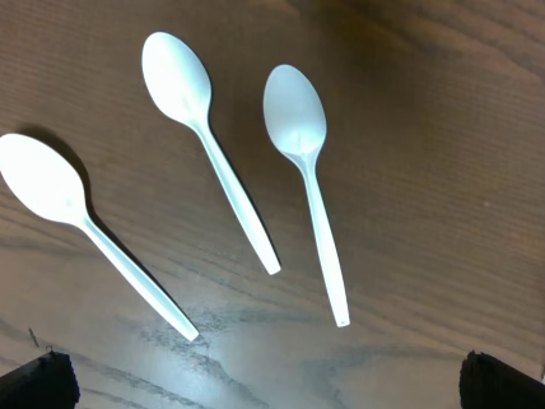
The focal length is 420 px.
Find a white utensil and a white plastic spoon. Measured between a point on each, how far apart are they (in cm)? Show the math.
White utensil: at (176, 77), depth ≈ 25.6 cm
White plastic spoon: at (40, 176), depth ≈ 25.6 cm
Offset in the image plane ≈ 10.5 cm
Depth offset = 25.6 − 25.6 = 0.0 cm
Straight-line distance = √(offset in the image plane² + depth offset²) = √(10.5² + 0.0²) = 10.5 cm
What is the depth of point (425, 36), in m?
0.259
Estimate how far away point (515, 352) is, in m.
0.267
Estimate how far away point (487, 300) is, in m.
0.266
